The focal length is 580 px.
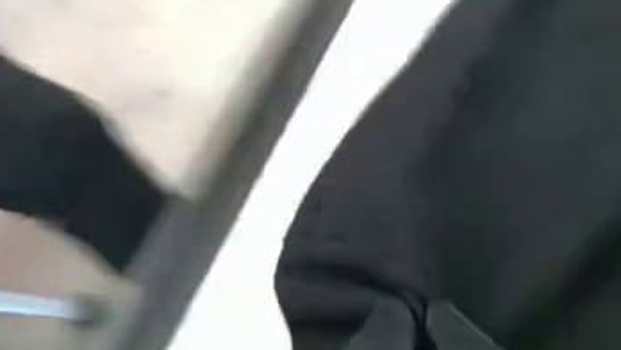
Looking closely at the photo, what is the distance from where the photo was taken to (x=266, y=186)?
0.143 metres

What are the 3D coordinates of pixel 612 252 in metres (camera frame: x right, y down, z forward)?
(0.071, 0.018, 0.129)

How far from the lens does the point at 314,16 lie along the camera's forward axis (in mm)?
172

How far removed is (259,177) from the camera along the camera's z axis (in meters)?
0.145

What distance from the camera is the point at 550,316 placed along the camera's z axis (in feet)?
0.406

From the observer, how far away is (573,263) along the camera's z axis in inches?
5.02

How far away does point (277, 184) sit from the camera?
14.3 centimetres

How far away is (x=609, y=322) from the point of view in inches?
4.86

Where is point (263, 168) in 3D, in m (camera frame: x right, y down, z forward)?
(-0.011, -0.001, 0.146)

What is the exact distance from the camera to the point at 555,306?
125mm

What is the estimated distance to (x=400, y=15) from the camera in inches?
6.67
